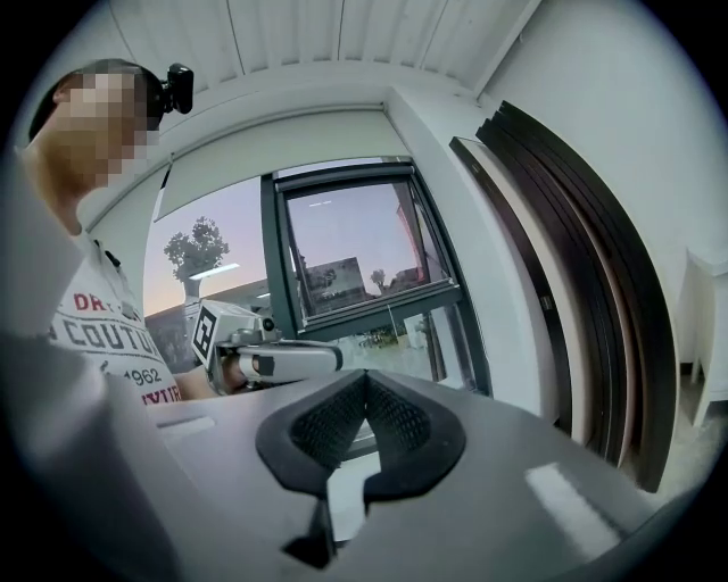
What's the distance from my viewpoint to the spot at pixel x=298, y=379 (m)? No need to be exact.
I'd say 0.14m.
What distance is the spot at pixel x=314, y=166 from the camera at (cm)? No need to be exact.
Depth: 84cm.
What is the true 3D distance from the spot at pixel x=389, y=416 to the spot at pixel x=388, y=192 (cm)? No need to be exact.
Best guess: 111cm.
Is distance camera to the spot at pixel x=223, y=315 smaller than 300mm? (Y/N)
Y.
